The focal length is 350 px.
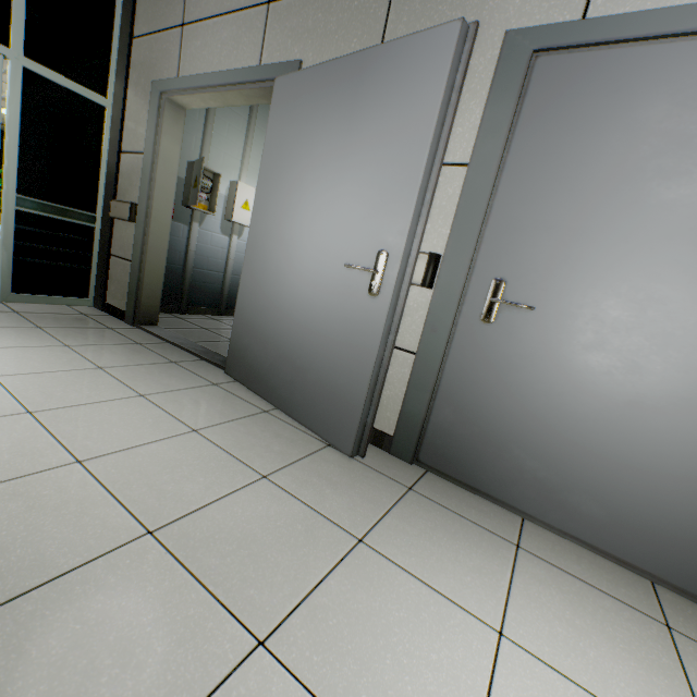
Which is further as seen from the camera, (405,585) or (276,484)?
(276,484)

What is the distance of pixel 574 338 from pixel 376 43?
6.40 ft

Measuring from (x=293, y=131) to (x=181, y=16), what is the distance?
6.25 feet

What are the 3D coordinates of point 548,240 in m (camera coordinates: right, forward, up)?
(0.91, 1.58, 0.49)

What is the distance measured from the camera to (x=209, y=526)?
119cm

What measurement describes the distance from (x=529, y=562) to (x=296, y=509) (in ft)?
3.13

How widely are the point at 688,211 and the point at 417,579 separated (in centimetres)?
169

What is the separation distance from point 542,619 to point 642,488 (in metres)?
0.72

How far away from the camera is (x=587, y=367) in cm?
152

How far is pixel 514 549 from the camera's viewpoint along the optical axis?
1.45 meters

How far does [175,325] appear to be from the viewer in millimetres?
3871

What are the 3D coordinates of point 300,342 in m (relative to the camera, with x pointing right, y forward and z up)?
(-0.29, 2.07, 0.04)

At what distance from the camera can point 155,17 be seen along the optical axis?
3061mm

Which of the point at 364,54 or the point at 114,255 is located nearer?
the point at 364,54

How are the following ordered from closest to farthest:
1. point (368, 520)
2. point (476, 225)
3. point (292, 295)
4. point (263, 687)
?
point (263, 687)
point (368, 520)
point (476, 225)
point (292, 295)

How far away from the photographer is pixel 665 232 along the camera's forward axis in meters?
1.37

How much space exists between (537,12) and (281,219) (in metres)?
1.59

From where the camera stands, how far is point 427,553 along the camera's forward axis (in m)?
1.30

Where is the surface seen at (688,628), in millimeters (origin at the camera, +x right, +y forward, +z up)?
(1213, 1242, -1000)

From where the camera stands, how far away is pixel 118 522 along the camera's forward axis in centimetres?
112

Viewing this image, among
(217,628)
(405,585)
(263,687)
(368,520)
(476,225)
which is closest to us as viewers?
(263,687)

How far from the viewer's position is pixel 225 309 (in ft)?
16.8

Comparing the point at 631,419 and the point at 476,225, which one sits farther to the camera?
the point at 476,225
